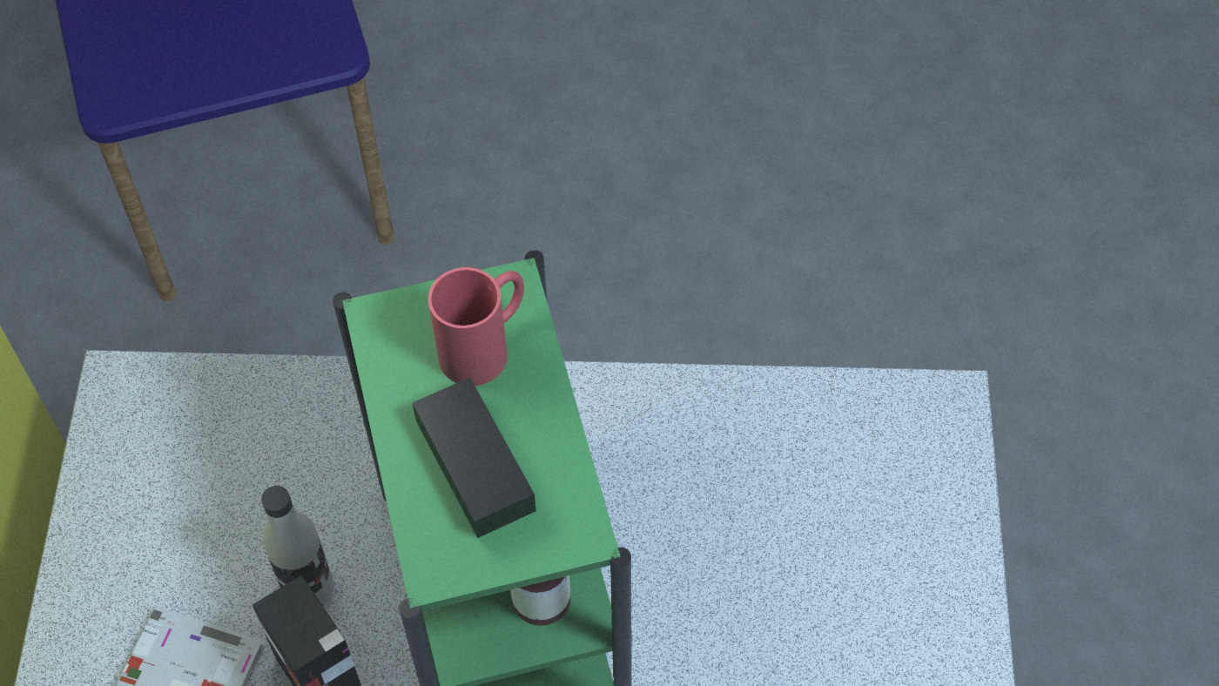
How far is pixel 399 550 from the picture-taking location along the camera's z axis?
1697 mm

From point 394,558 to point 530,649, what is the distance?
35.1 centimetres

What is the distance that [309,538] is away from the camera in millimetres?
2018

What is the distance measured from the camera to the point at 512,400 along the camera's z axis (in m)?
1.780

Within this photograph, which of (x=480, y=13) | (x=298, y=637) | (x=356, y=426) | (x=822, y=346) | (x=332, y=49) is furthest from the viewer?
(x=480, y=13)

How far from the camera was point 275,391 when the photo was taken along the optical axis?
228.9 cm

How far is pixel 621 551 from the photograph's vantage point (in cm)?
169.4

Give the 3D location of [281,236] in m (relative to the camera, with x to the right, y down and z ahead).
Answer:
(-0.565, -0.184, 3.159)

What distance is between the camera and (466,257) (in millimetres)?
3132

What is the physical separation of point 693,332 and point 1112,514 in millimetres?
730

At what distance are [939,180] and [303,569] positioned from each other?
1.576 meters

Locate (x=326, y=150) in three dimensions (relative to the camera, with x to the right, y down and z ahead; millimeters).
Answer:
(-504, -343, 3256)

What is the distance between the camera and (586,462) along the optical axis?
5.718ft

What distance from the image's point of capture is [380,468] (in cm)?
174.2

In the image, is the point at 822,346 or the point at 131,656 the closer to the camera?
the point at 131,656

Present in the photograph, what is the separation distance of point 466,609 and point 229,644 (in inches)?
14.13

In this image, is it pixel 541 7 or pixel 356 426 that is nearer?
pixel 356 426
